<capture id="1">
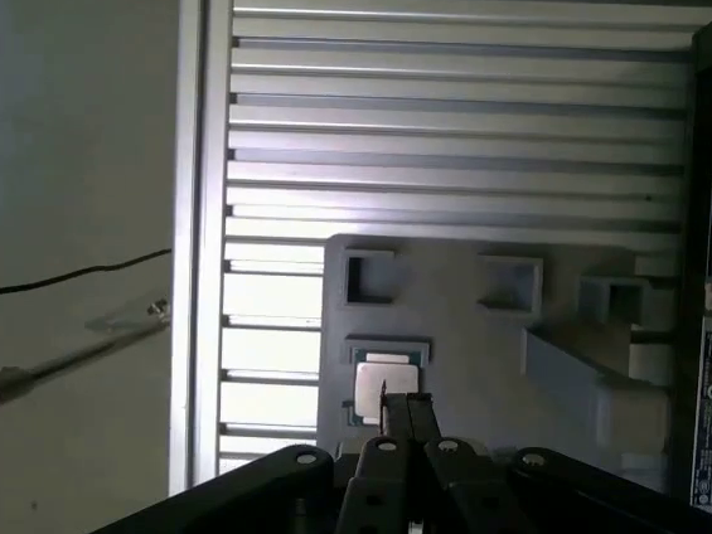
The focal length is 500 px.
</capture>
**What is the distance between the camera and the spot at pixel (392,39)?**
347 mm

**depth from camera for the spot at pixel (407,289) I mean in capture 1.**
348 mm

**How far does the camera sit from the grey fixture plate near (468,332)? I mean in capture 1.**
348 mm

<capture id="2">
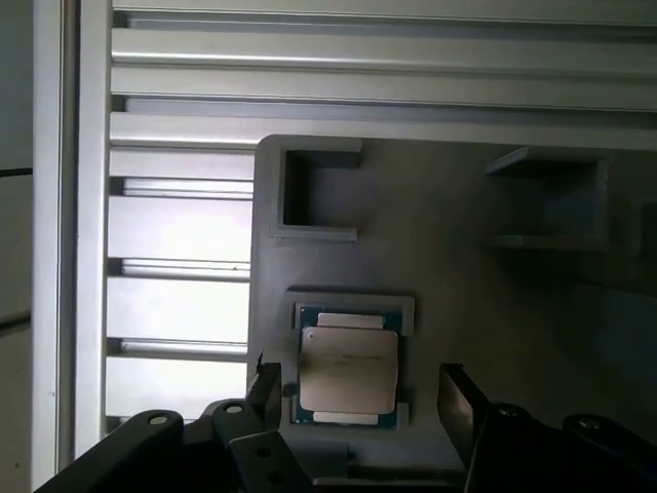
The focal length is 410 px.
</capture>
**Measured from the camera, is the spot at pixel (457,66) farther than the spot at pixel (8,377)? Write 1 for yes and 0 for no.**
0

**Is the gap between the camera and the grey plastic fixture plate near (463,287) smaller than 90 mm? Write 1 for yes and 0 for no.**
0

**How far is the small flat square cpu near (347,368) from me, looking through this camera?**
176 mm

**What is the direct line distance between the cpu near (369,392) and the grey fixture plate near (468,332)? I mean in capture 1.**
80 mm

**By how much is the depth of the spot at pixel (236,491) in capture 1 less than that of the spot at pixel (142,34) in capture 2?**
103 mm

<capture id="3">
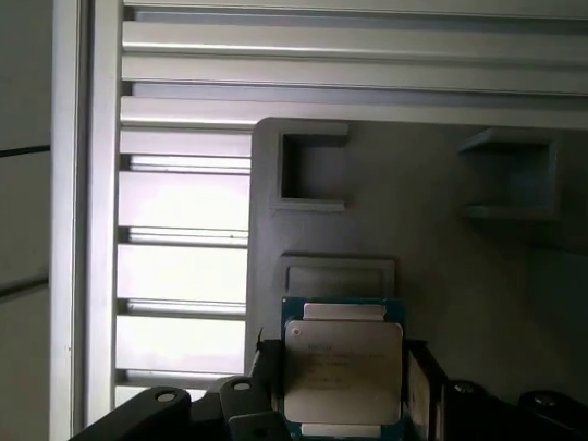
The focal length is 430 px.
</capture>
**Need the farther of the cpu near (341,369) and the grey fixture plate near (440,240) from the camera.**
the grey fixture plate

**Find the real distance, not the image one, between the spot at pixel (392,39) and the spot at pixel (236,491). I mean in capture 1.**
330 mm

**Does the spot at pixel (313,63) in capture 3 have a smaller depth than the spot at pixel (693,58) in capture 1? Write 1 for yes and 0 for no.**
1

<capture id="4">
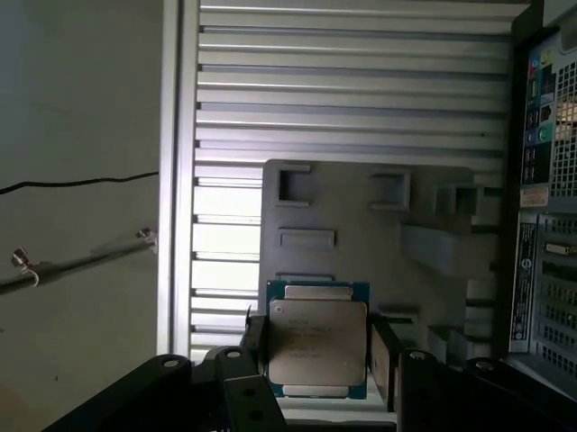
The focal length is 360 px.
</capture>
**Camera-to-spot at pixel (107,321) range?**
1251 mm

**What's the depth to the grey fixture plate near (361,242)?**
370 mm

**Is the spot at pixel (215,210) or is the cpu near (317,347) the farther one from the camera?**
the spot at pixel (215,210)

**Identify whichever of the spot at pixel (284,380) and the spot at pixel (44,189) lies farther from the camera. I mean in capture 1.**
the spot at pixel (44,189)

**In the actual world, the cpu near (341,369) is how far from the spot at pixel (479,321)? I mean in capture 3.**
107 mm

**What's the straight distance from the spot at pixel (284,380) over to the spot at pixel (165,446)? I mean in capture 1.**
1044 mm

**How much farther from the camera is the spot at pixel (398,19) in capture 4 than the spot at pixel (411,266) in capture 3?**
142 mm

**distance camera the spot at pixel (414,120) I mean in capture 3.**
226 mm

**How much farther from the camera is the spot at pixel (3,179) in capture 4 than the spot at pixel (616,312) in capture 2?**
1080 mm

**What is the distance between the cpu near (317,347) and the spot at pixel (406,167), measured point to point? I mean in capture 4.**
262 mm

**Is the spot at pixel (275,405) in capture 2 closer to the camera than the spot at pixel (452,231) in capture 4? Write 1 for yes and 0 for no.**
1

